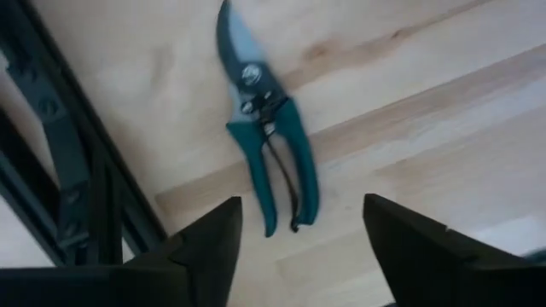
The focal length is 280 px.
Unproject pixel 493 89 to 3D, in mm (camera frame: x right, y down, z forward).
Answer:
(163, -50, 204)

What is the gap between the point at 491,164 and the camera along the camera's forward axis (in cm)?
22.3

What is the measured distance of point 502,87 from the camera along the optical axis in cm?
20.4

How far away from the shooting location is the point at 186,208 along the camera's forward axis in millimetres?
217

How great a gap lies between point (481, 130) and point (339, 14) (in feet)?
0.469

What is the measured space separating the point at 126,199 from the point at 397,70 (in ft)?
0.693

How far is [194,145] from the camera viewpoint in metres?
0.202

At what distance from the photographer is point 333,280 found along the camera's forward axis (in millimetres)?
248

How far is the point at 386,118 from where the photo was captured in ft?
0.675

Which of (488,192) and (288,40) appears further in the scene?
(488,192)

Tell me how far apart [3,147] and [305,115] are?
20.3cm

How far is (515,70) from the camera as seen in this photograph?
0.658 feet

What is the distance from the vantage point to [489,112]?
20.9 cm

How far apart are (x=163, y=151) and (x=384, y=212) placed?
165 millimetres

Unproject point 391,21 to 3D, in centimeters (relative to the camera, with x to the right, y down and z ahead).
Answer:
(7.8, -9.1, 18.5)

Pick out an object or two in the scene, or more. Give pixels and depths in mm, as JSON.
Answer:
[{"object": "pruning shears", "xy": [258, 165], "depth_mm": 206}]

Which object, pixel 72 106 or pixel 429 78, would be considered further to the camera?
pixel 429 78

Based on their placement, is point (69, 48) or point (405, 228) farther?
point (69, 48)
